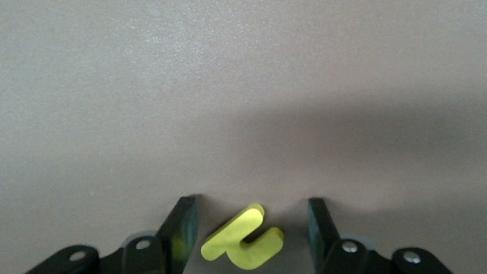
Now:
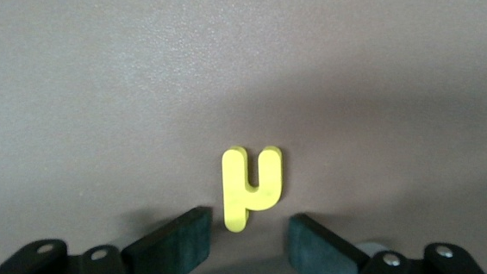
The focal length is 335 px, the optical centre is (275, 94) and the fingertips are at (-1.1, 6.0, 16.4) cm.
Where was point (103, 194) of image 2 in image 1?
[113, 195]
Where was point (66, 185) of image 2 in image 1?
[80, 184]
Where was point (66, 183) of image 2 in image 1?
[80, 182]
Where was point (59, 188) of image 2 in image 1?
[72, 185]
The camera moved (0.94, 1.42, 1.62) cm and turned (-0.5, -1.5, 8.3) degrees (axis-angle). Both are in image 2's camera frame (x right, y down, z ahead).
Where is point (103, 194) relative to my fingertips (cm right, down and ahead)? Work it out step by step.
In image 1: (113, 195)
Lens distortion: small
Corrected for the turn = (113, 195) rotated by (0.5, 1.5, -8.3) degrees = (140, 212)
Parallax in x = 140 - 103 = 37 px
Pixels from centre = 140 - 275 = -135 px
Depth = (focal length * move right - pixels from centre * move ahead) / parallax = (335 * 0.94 - (-135) * 1.62) / 37 = (314.9 - (-218.7)) / 37 = 533.6 / 37 = 14.4 cm
Right of the camera = (x - centre x) * depth / focal length = (103 - 275) * 14.4 / 335 = -7.4 cm
Down from the camera = (y - centre y) * depth / focal length = (194 - 94) * 14.4 / 335 = 4.3 cm
Offset = (right, down, depth) - fingertips = (-7.4, 4.3, 14.4) - (-1.1, 6.0, 16.4) = (-6.3, -1.7, -2.0) cm
Is that point where the fingertips would close? no
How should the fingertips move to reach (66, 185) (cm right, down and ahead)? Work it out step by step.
In image 1: (80, 184)
Lens distortion: small
Corrected for the turn = (80, 184) rotated by (0.5, 1.5, -8.3) degrees = (107, 206)
Parallax in x = 107 - 66 = 41 px
Pixels from centre = 107 - 275 = -168 px
Depth = (focal length * move right - pixels from centre * move ahead) / parallax = (335 * 0.94 - (-168) * 1.62) / 41 = (314.9 - (-272.16)) / 41 = 587.06 / 41 = 14.3 cm
Right of the camera = (x - centre x) * depth / focal length = (66 - 275) * 14.3 / 335 = -8.9 cm
Down from the camera = (y - centre y) * depth / focal length = (185 - 94) * 14.3 / 335 = 3.9 cm
Offset = (right, down, depth) - fingertips = (-8.9, 3.9, 14.3) - (-1.1, 6.0, 16.4) = (-7.8, -2.1, -2.1) cm
Is that point where the fingertips would close? no
